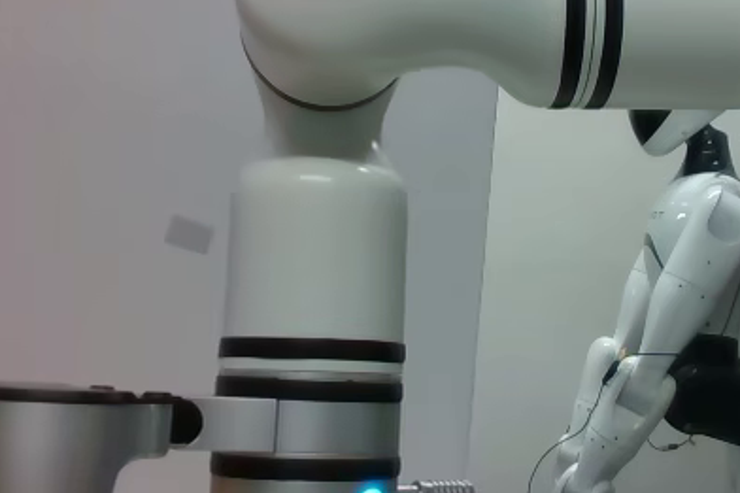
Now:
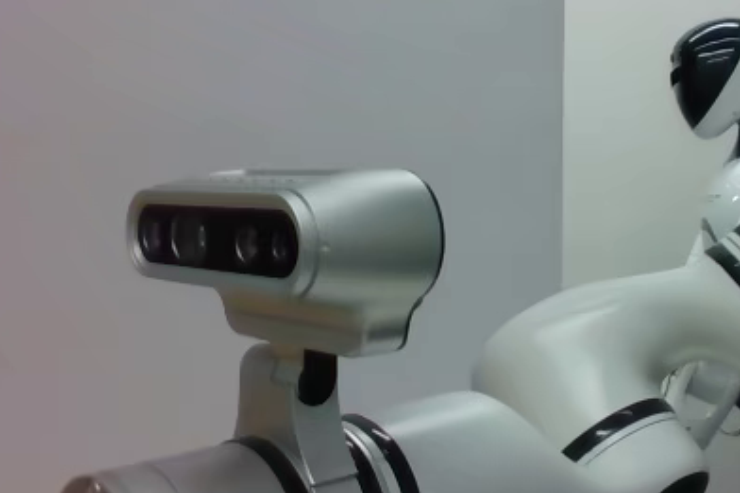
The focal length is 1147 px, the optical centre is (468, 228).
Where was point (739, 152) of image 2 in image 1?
[685, 170]
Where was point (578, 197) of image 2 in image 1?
[527, 206]
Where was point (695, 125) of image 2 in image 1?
[645, 141]
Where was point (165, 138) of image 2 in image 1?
[102, 103]
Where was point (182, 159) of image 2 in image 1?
[117, 125]
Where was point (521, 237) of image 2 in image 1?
[449, 225]
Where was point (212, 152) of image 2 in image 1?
[148, 120]
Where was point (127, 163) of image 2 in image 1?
[62, 125]
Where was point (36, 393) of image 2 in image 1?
out of view
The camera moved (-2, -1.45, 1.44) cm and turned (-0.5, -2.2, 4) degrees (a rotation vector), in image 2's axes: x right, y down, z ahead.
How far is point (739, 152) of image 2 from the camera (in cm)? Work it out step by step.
Same point in image 1: (685, 170)
Lens distortion: small
Without the rotation = (685, 170) rotated by (0.5, 2.2, -4) degrees = (726, 143)
Shift in x = 726 − 739 = -13 px
Pixels from centre = 726 − 468 = 258 px
Depth = (focal length × move right − pixels from centre × move ahead) / shift = (1147 × (-2) − 258 × 1.44) / (-13) = (-2294 − 371.52) / (-13) = -2665.52 / (-13) = 205.0 cm
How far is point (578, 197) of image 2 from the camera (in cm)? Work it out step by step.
Same point in image 1: (527, 206)
Lens distortion: small
Without the rotation = (527, 206) rotated by (0.5, 2.2, -4) degrees = (569, 190)
Shift in x = 569 − 578 = -9 px, too small to triangulate
Estimated depth ≈ 257.4 cm
